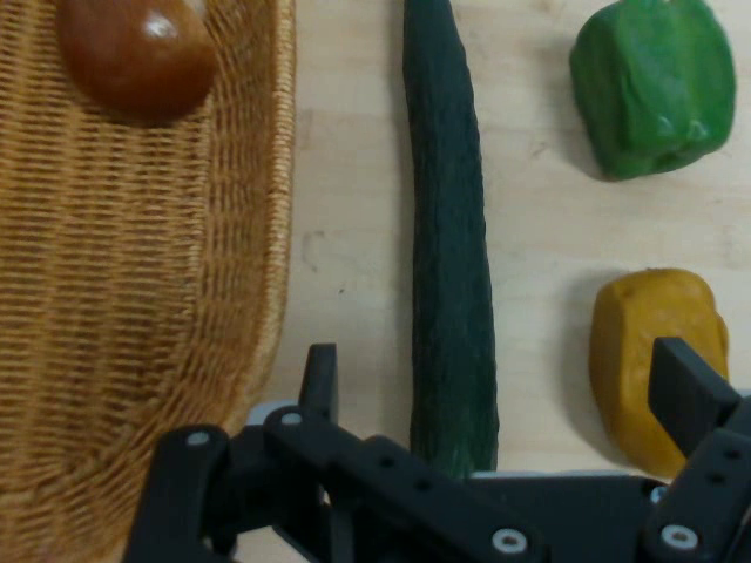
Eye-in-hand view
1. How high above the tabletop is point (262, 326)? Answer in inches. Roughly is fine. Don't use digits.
three inches
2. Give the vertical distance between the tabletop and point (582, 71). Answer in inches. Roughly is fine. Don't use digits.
one inch
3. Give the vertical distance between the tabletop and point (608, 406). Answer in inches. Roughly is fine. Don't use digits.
one inch
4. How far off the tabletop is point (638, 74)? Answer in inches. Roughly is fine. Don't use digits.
two inches
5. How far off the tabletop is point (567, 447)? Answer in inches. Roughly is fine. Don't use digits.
zero inches
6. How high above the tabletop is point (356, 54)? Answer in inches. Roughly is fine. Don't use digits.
zero inches
